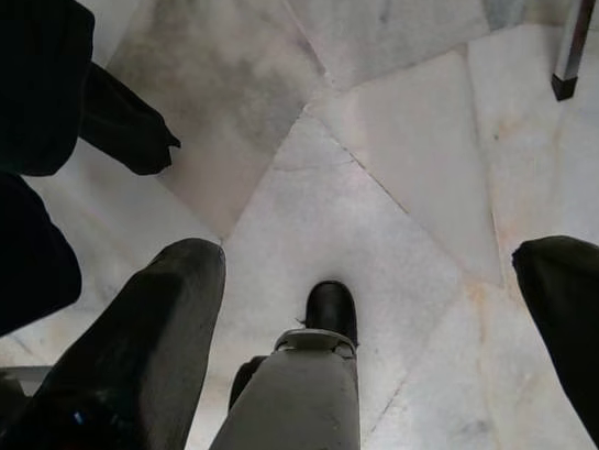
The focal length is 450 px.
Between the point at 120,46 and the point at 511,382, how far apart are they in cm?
76.1

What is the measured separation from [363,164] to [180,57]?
1.051 feet

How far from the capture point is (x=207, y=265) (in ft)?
0.297

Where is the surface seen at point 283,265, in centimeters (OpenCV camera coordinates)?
(-2.4, 5.9, 65.6)

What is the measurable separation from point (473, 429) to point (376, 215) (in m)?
0.333

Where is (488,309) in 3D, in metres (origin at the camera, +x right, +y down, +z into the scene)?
(0.265, 0.118, 0.620)

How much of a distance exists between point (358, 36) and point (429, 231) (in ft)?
0.975

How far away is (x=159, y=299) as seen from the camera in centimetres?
7.1

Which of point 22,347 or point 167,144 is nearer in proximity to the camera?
point 167,144

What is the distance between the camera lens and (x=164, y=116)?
2.196ft

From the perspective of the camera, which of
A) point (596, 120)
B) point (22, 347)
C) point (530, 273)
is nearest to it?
point (530, 273)

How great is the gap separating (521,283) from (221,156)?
23.46 inches

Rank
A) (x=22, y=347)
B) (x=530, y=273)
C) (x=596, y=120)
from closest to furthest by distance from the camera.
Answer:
1. (x=530, y=273)
2. (x=596, y=120)
3. (x=22, y=347)

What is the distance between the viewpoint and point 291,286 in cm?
65.6

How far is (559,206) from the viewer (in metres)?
0.607

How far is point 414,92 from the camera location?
621 millimetres

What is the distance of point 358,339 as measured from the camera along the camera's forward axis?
64.7 cm

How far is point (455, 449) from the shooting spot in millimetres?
638

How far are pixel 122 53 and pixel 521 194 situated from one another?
0.628m

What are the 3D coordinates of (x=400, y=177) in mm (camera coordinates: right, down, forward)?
(144, -68, 628)

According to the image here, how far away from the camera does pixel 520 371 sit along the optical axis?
61.9 cm

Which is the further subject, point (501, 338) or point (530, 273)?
point (501, 338)
